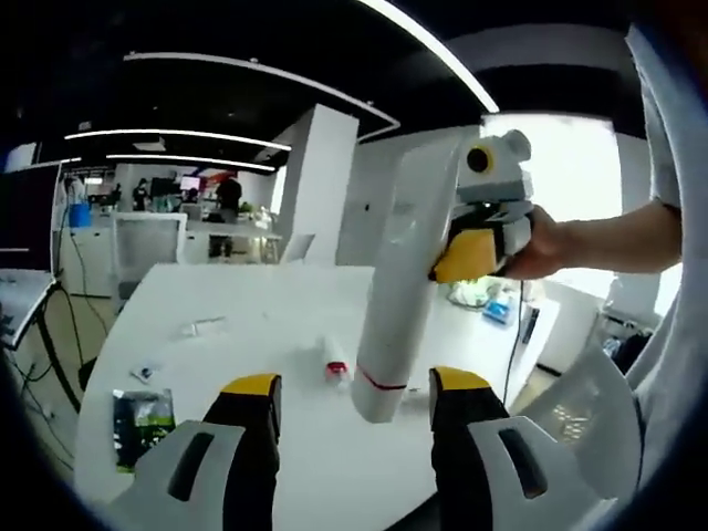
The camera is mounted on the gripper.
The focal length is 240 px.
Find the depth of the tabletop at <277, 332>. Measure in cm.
53.1 centimeters

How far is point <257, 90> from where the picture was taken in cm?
238.3 centimeters

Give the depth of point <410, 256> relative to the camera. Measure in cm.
11.8 centimeters

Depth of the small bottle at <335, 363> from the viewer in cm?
39.4 centimeters

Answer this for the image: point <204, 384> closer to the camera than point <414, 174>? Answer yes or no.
no

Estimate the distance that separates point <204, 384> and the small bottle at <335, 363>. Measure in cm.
24.1 centimeters

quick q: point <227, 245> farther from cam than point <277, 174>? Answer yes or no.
no

